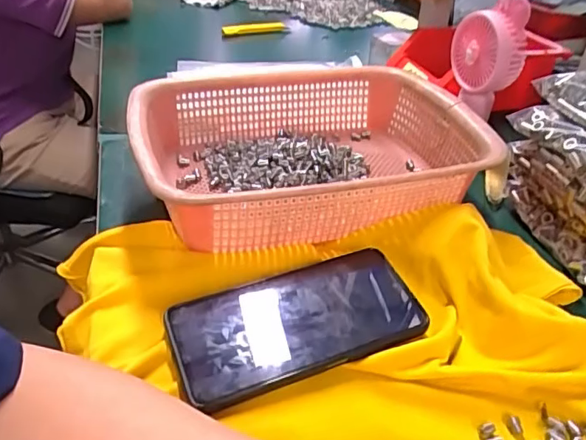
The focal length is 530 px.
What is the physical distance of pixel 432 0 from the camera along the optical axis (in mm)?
667

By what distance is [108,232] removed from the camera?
41.2 centimetres

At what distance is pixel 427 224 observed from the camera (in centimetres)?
39.6

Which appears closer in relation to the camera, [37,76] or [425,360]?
[425,360]

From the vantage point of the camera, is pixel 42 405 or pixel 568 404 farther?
pixel 568 404

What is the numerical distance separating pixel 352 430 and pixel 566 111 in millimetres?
297

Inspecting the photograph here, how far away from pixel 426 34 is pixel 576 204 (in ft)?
1.16

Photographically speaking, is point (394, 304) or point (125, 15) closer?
point (394, 304)

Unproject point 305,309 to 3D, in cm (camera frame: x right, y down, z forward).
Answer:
(0.9, 5.9, 34.8)

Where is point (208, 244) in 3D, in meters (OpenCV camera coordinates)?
(-0.062, 0.018, 0.389)

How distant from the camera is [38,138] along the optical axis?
38.90 inches

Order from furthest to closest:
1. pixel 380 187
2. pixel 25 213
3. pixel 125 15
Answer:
1. pixel 25 213
2. pixel 125 15
3. pixel 380 187

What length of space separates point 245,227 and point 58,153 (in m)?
0.77

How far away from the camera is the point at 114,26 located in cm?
88.1

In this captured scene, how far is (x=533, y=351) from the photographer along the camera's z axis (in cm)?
33.3

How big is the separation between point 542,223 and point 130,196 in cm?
36.2

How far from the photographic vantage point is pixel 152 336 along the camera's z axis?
33.9 cm

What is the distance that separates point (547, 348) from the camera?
0.33m

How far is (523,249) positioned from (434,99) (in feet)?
0.54

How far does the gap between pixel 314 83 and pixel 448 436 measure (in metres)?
0.36

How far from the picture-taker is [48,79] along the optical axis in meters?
0.99

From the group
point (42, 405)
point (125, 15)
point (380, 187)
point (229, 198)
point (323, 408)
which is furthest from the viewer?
point (125, 15)

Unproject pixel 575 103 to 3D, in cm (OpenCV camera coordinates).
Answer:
(22.1, -9.1, 41.2)
